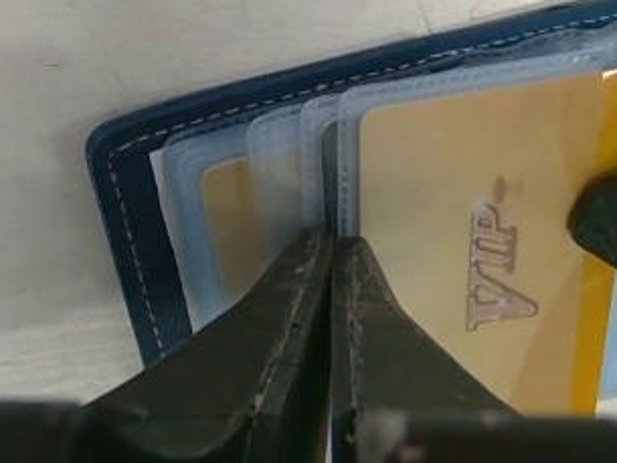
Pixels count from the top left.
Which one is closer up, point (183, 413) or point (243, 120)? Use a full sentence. Between point (183, 413) and point (243, 120), the one that comes first in depth is point (183, 413).
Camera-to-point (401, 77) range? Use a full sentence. Along the camera's viewing axis, point (401, 77) is 14.7cm out.
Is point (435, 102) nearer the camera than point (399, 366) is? Nope
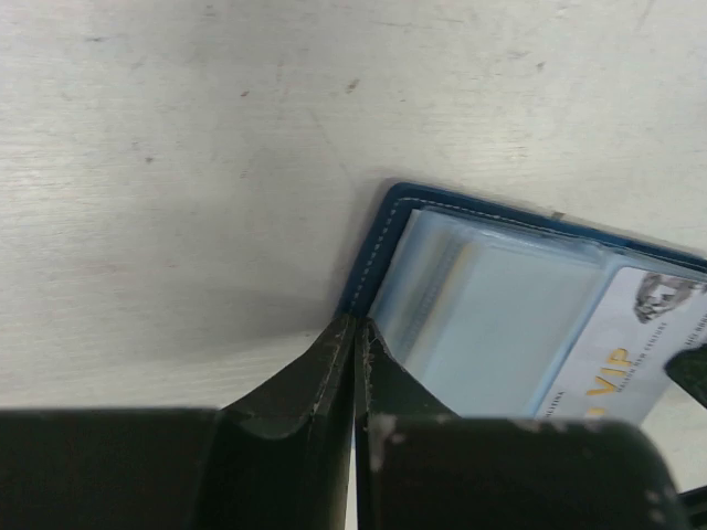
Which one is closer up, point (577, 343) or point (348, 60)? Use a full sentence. Between point (577, 343) and point (348, 60), the one that comes first in depth is point (348, 60).
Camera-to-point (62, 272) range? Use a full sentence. Along the camera's viewing axis, point (62, 272) is 12.3cm out.
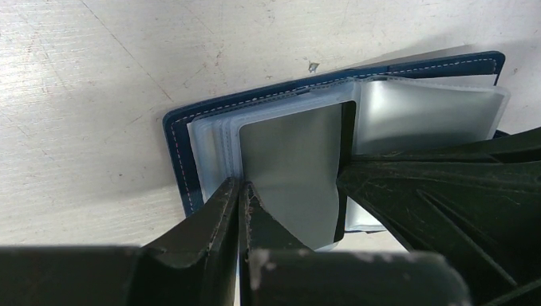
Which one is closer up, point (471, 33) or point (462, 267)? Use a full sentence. Between point (471, 33) and point (462, 267), the one that comes first in depth is point (462, 267).
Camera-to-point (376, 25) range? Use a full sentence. Along the camera's viewing axis, point (376, 25) is 15.0cm out.
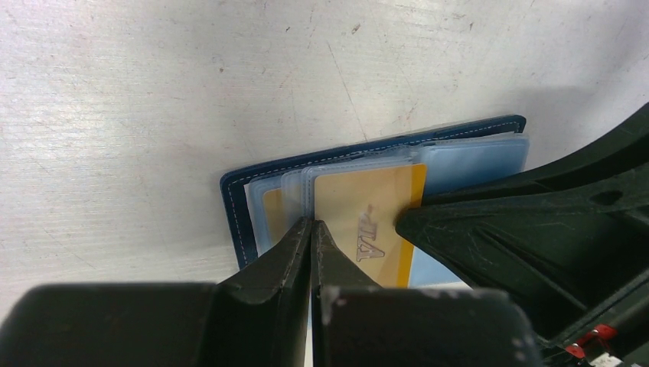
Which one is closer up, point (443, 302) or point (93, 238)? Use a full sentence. Between point (443, 302) and point (93, 238), the one that comes first in depth is point (443, 302).
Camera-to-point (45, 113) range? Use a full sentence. Along the camera's viewing axis, point (45, 113) is 10.5cm out.
